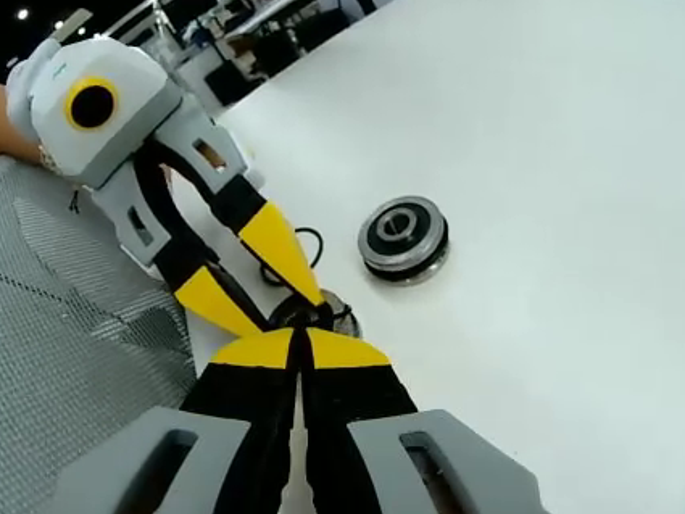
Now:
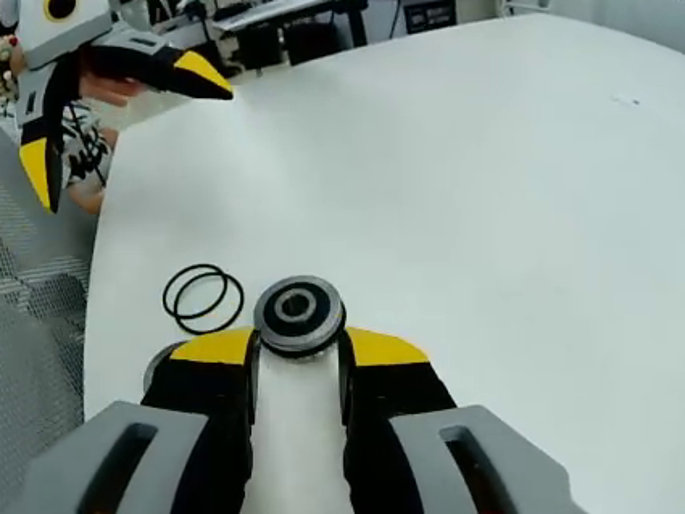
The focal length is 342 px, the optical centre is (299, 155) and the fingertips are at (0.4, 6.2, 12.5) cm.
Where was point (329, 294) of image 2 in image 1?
[428, 208]
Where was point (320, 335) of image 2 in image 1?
[427, 247]
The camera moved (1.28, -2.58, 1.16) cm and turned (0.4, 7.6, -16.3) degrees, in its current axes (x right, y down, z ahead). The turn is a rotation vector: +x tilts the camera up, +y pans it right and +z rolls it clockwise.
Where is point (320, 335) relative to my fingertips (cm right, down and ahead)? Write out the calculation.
In image 1: (427, 247)
Lens distortion: too large to triangulate
Estimated depth ≈ 13.2 cm
Right of the camera ≈ 0.9 cm
Down from the camera ≈ 7.7 cm
From the fingertips = (right, down, depth) - fingertips = (0.9, 7.7, 13.2) - (0.4, 6.2, 12.5) = (0.5, 1.5, 0.7) cm
Is that point where the fingertips would close? maybe
